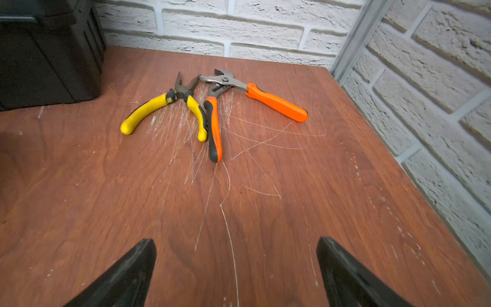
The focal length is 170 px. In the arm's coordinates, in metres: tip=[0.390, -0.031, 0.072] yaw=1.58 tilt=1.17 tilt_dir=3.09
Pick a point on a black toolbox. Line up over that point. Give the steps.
Black toolbox: at (52, 35)
Going straight down, the gripper lands at: (230, 270)
Error right in the picture ≈ -0.202 m
Error up in the picture ≈ 0.179 m
Picture right, in the arm's axes = (cos(yaw), sin(yaw)) = (cos(1.58), sin(1.58)) = (-0.009, 1.000)
Picture up, in the arm's axes = (-sin(yaw), cos(yaw)) = (-1.000, -0.009)
Move = error right · picture right + error up · picture up = -0.202 · (-0.009, 1.000) + 0.179 · (-1.000, -0.009) = (-0.177, -0.204) m
New position = tip + move = (0.390, -0.031) + (-0.177, -0.204) = (0.213, -0.235) m
Length of the move = √((-0.177)² + (-0.204)²) = 0.270 m
Lined up before moving (within 0.02 m)? 0.270 ≥ 0.02, so no
